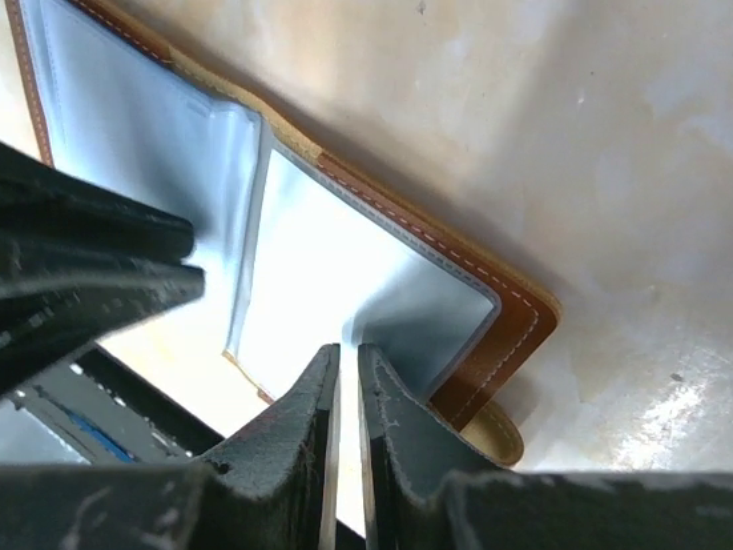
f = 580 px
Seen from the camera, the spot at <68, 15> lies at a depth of 14.5 cm.
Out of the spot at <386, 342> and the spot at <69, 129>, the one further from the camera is the spot at <69, 129>.
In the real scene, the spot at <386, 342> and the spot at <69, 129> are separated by 11.7 cm, point to point.
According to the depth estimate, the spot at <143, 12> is 13.5 cm from the camera.
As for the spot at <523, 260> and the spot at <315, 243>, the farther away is the spot at <315, 243>.
